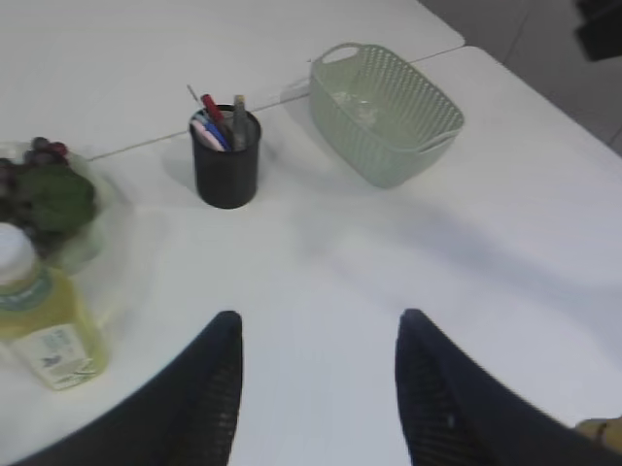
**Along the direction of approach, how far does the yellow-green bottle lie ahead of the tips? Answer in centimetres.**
That'd be 20.9 cm.

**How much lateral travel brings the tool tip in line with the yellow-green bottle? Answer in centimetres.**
20.4 cm left, approximately.

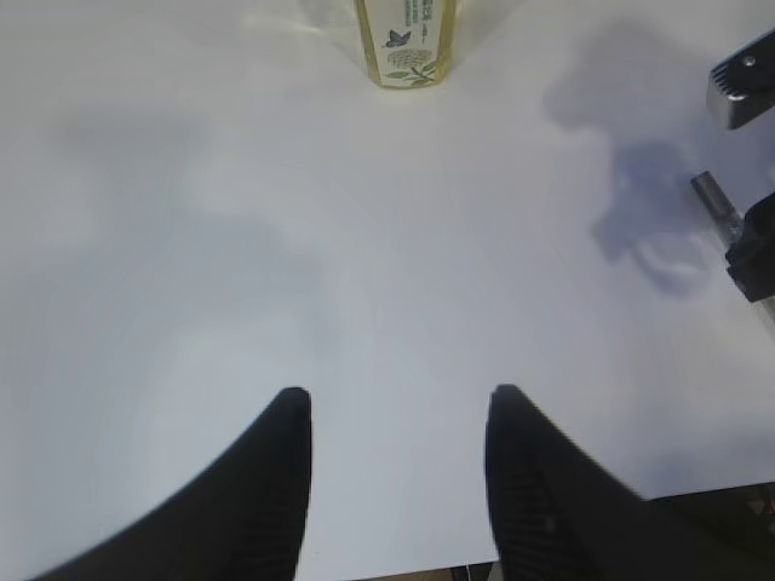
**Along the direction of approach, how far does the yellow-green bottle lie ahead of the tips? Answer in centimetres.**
That'd be 28.2 cm.

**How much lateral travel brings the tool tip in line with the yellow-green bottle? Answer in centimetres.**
0.7 cm right, approximately.

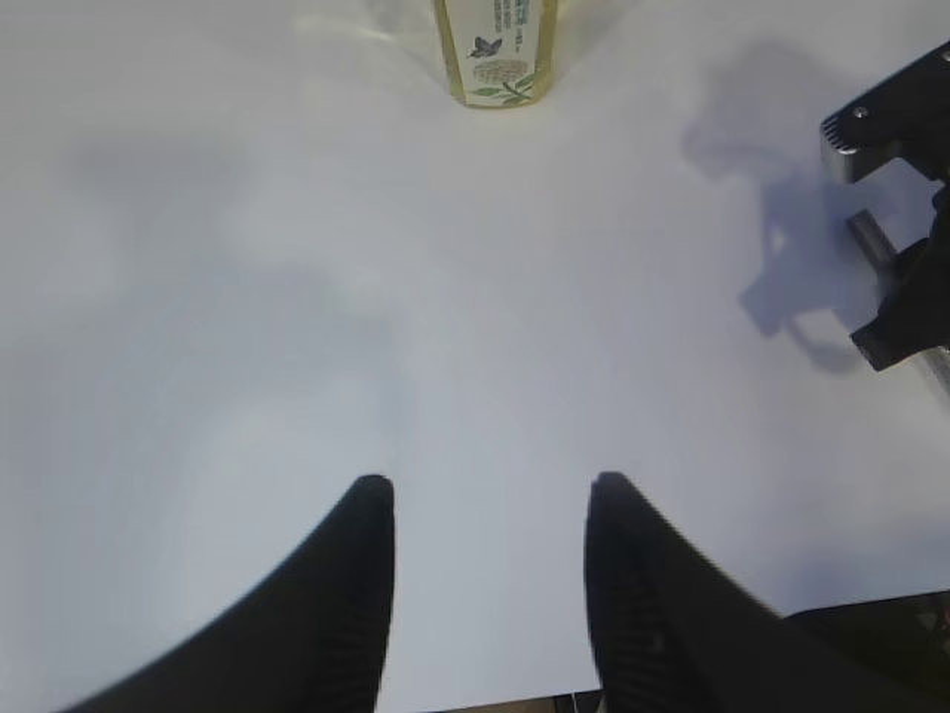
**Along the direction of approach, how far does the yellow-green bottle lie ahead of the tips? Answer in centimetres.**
That'd be 27.9 cm.

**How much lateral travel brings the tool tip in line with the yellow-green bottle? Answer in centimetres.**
0.6 cm right, approximately.

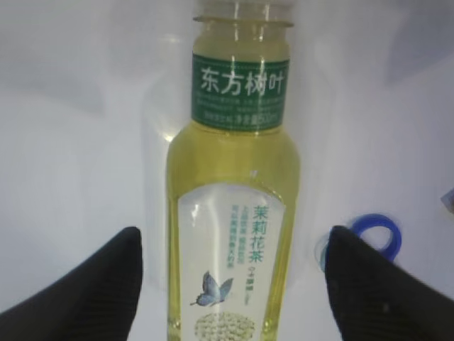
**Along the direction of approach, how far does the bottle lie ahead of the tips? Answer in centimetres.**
That'd be 2.8 cm.

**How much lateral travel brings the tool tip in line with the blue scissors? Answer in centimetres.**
8.3 cm right, approximately.

